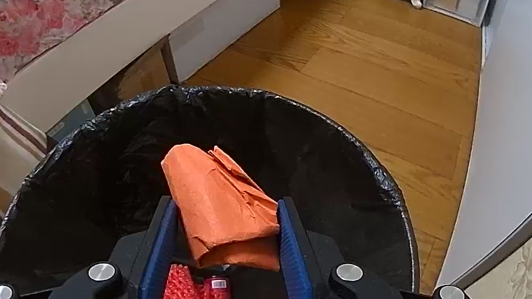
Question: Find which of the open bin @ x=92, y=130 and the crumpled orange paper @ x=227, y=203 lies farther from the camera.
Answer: the open bin

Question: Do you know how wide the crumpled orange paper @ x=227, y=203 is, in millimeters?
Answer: about 30 mm

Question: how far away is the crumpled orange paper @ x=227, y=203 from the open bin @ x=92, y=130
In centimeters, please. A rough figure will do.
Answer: about 18 cm

